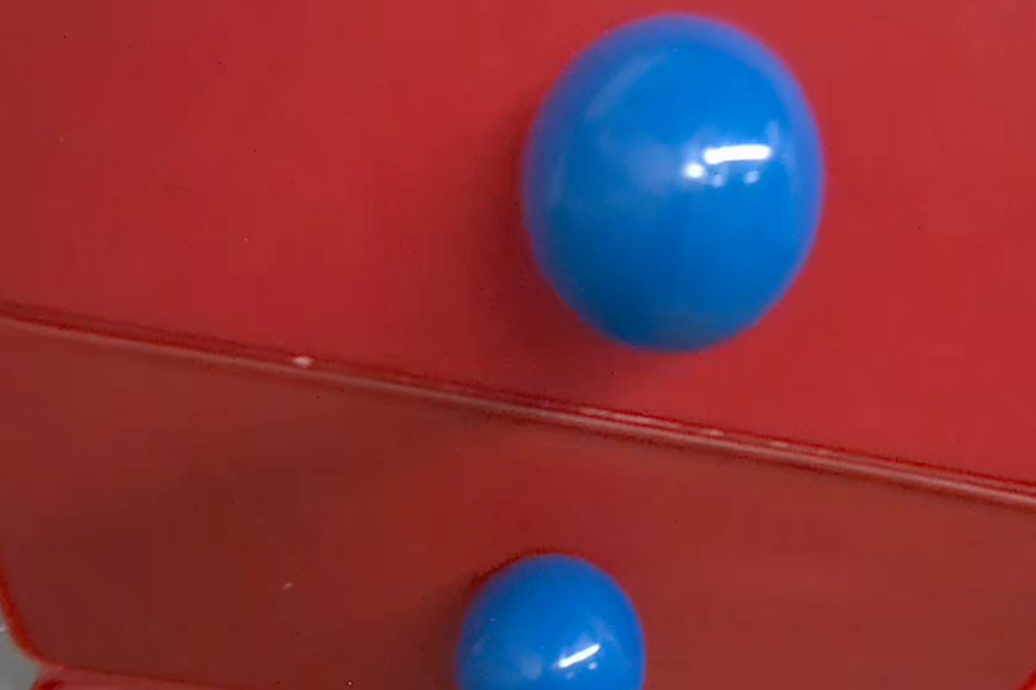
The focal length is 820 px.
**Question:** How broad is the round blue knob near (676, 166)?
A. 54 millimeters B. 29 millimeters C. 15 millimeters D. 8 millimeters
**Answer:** B.

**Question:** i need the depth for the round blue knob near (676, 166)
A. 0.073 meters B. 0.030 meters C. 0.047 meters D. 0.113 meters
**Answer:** A.

